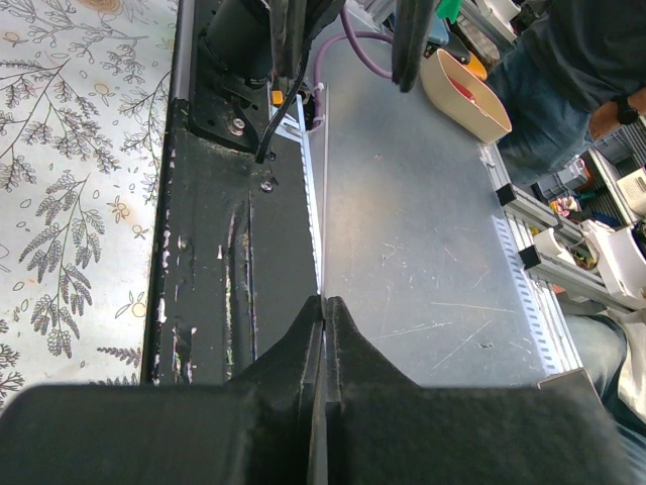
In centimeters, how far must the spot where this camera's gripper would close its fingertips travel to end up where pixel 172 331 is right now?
13.8

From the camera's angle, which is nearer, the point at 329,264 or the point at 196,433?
the point at 196,433

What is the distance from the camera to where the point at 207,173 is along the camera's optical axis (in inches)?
12.69

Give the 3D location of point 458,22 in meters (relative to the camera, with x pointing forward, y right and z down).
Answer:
(1.183, 0.374, -0.604)

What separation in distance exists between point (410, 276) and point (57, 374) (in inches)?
12.05

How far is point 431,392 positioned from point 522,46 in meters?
1.468

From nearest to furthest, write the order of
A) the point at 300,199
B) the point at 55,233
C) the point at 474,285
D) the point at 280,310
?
the point at 55,233, the point at 280,310, the point at 300,199, the point at 474,285

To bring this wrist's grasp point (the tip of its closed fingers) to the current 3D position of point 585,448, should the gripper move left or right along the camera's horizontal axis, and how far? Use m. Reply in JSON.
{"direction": "right", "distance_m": 0.018}

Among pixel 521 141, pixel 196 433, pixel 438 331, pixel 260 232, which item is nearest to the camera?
pixel 196 433

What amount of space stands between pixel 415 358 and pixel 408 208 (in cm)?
17.6

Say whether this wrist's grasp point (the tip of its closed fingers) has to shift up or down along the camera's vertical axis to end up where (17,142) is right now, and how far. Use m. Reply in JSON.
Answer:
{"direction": "up", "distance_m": 0.076}

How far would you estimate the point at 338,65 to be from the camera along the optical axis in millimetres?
535

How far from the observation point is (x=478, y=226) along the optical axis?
57.9 cm

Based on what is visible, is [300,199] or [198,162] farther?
[300,199]

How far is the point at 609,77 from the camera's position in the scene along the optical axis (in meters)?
1.086

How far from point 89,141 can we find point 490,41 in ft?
4.137

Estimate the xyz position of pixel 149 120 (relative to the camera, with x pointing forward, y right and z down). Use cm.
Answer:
(31.3, -12.4, -8.7)

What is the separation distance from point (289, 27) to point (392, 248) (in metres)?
0.346

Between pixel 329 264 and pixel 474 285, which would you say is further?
pixel 474 285

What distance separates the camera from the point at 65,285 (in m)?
0.227

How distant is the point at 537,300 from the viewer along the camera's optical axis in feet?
1.947

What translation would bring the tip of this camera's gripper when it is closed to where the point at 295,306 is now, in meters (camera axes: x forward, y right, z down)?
(0.164, -0.021, 0.026)

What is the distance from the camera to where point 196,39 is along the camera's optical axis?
0.373 metres

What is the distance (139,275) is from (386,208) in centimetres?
26.8

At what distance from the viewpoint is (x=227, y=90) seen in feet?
1.173

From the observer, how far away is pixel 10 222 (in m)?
0.225

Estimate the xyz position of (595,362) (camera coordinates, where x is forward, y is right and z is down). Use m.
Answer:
(0.707, 0.455, 0.200)
